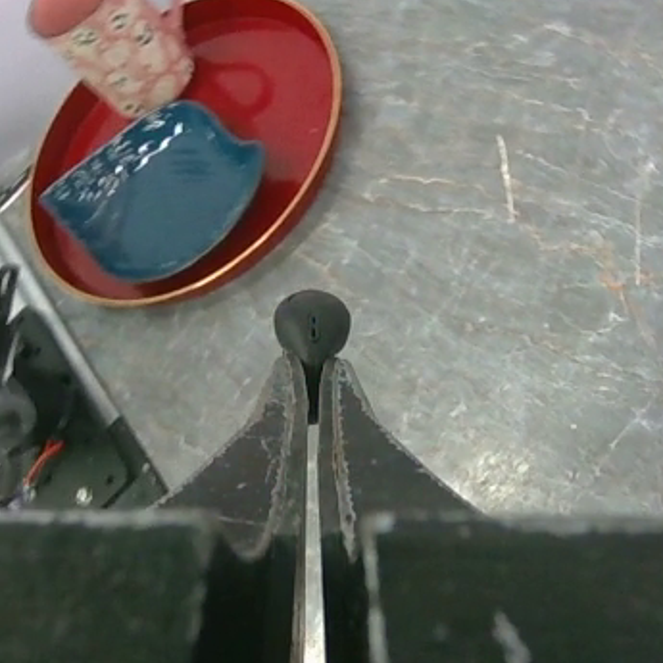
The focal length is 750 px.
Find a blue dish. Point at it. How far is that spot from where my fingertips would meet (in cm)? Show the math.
Where the fingertips would meet: pixel (317, 377), depth ~ 14.9 cm
Blue dish: pixel (148, 185), depth ~ 62.2 cm
Forward = object depth - fingertip depth = 62.2 - 14.9 = 47.3 cm
Right of the fingertips ~ -14.5 cm
Down from the fingertips ~ -9.3 cm
Distance = sqrt(forward**2 + right**2 + down**2) = sqrt(47.3**2 + (-14.5)**2 + (-9.3)**2) = 50.3 cm
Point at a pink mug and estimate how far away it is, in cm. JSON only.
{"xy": [110, 22], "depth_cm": 58.2}
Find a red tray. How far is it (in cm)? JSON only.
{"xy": [287, 79], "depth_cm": 62.4}
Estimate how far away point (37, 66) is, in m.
0.740
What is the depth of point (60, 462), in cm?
54.5
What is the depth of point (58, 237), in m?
0.643
